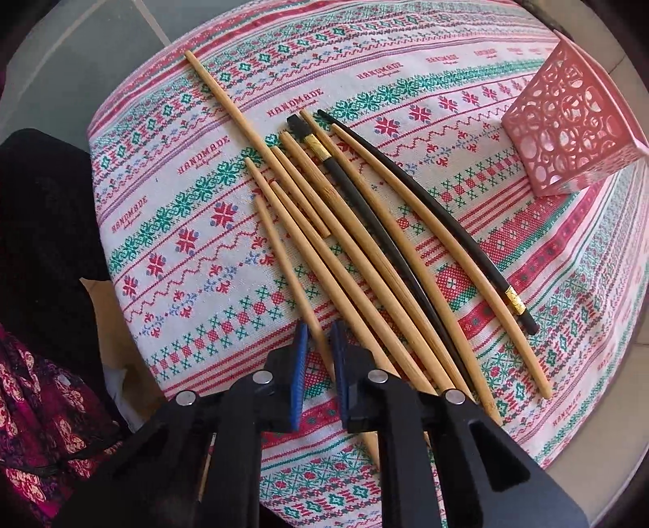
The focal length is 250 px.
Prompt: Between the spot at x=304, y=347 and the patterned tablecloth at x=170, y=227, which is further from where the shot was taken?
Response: the patterned tablecloth at x=170, y=227

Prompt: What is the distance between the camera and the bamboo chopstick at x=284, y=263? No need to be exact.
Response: about 13 cm

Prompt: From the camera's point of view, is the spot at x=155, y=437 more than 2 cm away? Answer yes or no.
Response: yes

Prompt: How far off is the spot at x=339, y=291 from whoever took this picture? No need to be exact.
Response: about 12 cm

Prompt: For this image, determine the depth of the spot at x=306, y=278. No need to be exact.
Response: about 13 cm

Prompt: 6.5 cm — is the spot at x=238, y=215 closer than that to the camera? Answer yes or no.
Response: no

